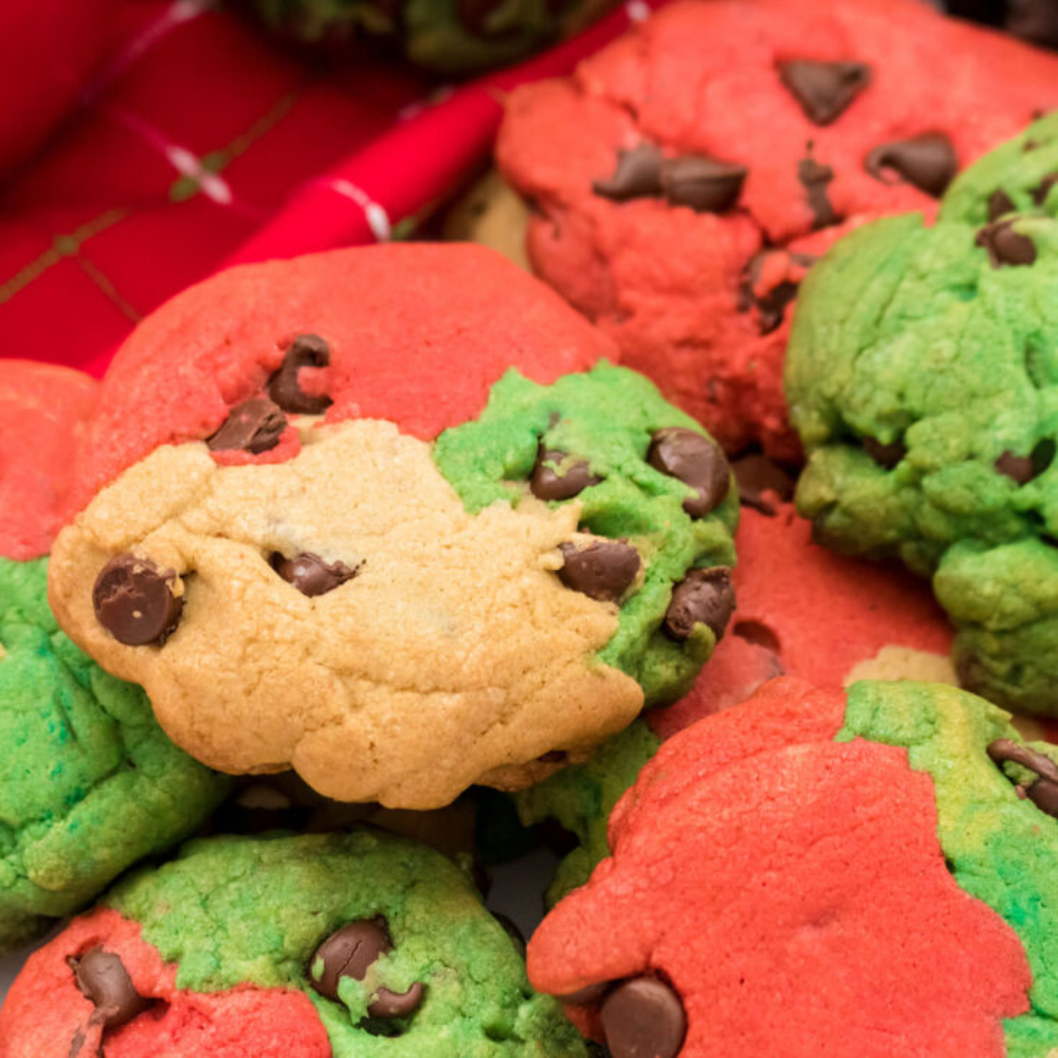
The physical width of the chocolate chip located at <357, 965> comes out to 0.009 m.
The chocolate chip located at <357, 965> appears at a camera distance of 0.185 m.
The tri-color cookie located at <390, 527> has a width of 0.072 m.
